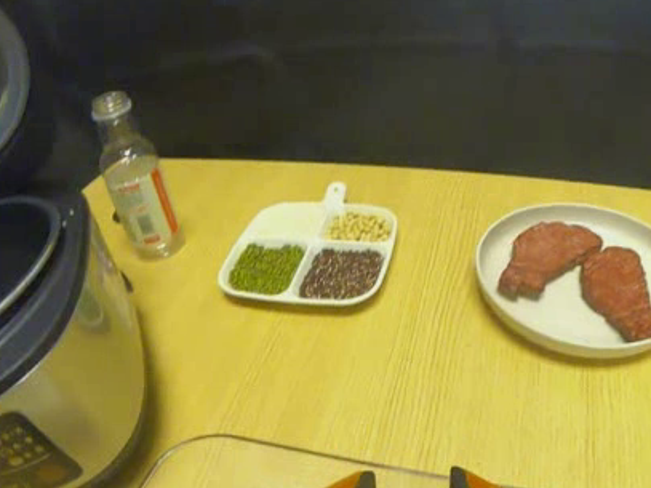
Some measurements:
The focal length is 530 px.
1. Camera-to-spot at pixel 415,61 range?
Close to 59.9 cm.
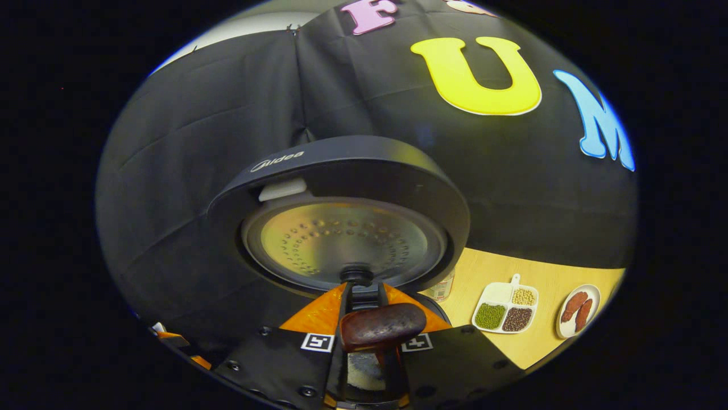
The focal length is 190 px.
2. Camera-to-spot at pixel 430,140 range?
Close to 52.9 cm.
